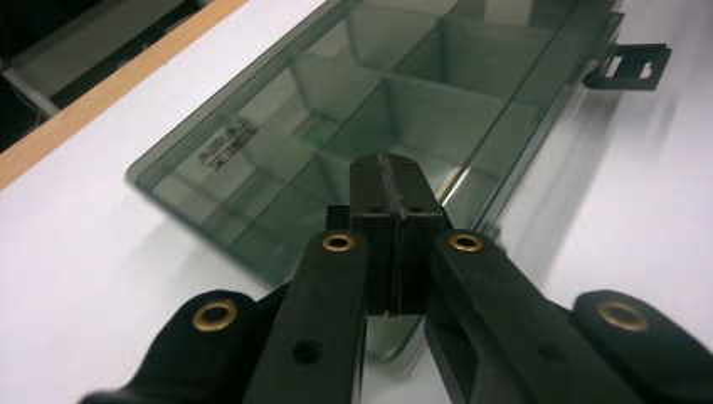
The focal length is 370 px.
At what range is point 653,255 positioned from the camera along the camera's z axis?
5.16 inches

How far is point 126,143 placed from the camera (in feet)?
0.81

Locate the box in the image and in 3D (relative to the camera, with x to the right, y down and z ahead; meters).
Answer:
(421, 93), at (0.027, -0.045, 0.153)

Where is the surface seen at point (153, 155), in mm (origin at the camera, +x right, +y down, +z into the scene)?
(-85, -20, 153)

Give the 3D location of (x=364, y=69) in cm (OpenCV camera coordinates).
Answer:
(0.3, -5.9, 16.4)

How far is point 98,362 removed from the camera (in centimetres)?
15.5

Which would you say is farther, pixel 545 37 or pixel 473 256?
pixel 545 37

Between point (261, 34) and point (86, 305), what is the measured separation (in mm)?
231

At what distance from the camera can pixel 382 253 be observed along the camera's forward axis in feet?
0.29

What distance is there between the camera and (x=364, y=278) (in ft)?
0.22

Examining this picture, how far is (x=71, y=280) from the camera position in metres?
0.19

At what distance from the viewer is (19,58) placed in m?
1.22

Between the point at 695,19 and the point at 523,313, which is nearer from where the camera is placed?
the point at 523,313

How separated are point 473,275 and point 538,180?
11.2 cm

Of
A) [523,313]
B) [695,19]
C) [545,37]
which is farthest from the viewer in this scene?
[695,19]

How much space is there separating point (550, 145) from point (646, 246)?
5.9cm

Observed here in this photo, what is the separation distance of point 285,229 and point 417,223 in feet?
0.17

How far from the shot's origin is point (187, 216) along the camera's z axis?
0.433 ft
